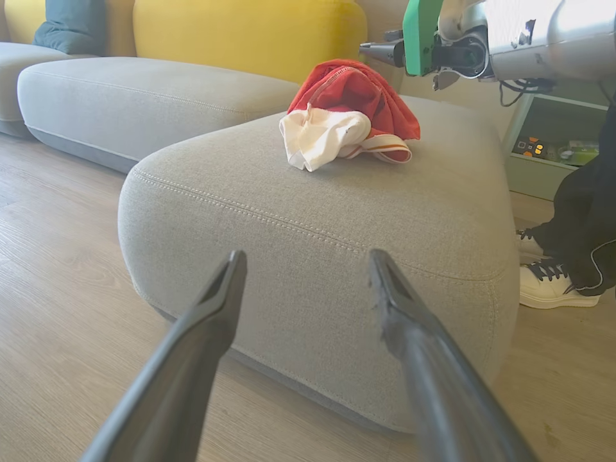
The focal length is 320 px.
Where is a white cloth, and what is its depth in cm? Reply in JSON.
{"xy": [325, 133], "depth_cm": 40.8}
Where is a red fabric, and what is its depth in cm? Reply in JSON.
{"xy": [345, 87], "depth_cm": 44.2}
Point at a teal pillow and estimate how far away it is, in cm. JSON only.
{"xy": [71, 33], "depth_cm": 143.2}
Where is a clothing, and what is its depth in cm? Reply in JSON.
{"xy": [602, 188], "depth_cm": 66.4}
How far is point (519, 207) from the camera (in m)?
1.31
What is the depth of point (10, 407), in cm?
45.5
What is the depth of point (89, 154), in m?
1.12
